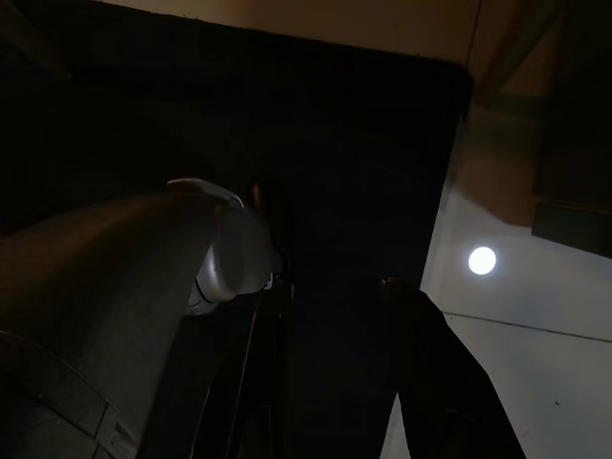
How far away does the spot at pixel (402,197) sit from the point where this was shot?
Depth: 614 millimeters.
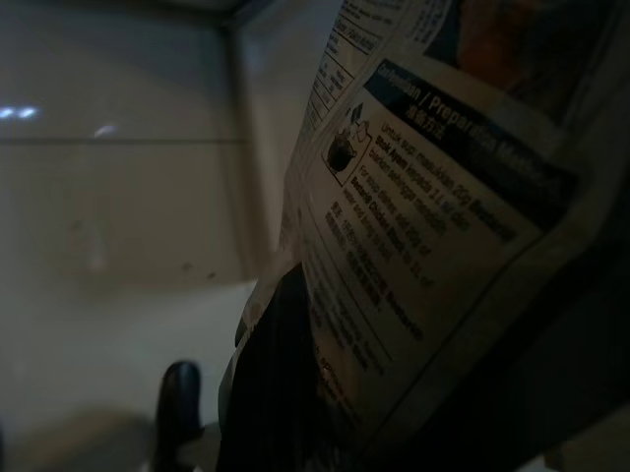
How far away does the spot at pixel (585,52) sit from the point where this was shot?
Depth: 61 millimeters.
